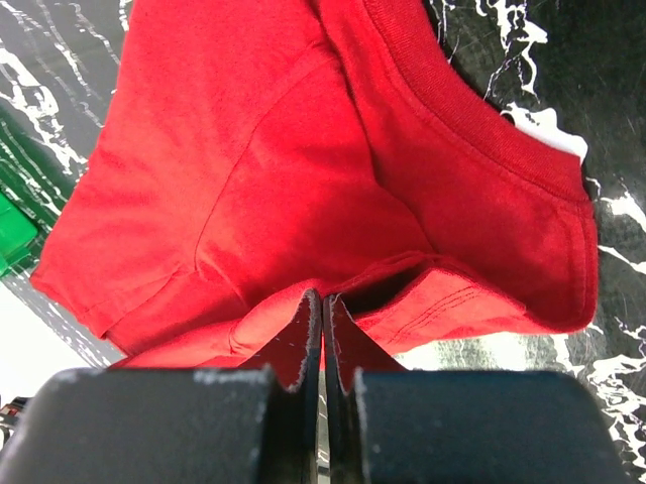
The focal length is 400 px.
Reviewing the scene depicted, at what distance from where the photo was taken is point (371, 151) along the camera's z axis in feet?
0.654

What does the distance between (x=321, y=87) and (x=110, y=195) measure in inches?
8.61

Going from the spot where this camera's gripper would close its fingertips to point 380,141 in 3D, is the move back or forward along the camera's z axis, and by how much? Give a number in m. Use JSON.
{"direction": "forward", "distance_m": 0.047}

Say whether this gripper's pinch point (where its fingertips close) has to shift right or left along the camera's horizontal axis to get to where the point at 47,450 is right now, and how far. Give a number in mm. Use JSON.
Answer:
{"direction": "left", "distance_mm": 20}

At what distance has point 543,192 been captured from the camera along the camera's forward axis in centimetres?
17.1

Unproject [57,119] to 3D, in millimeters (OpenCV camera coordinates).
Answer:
(-215, -101, 311)

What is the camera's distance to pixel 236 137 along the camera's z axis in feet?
0.752

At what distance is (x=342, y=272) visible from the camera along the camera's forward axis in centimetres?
26.0

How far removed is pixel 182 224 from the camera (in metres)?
0.302

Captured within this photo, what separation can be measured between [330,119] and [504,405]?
0.184 m

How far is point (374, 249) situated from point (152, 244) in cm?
20.8

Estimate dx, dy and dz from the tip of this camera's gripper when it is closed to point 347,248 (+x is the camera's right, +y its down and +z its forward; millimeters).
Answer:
(15, -18, 97)

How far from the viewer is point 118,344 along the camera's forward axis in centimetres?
56.2

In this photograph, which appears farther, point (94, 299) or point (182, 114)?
point (94, 299)

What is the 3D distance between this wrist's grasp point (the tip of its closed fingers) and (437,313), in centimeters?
8.0

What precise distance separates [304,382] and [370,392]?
0.120 feet

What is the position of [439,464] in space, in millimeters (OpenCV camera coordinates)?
(9, 17, 30)

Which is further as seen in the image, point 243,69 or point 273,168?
point 273,168

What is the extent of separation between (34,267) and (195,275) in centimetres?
36.4

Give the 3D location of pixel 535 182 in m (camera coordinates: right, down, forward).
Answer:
(0.091, -0.028, 0.172)

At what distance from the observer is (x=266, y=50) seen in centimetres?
19.2

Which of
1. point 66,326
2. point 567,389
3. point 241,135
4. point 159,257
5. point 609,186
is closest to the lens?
point 567,389

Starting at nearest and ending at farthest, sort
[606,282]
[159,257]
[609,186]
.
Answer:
[609,186] < [606,282] < [159,257]

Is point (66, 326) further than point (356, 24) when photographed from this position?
Yes

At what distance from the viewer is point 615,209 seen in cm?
17.0

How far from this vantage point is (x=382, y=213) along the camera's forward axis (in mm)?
217

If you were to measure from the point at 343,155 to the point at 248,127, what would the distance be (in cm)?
5.8
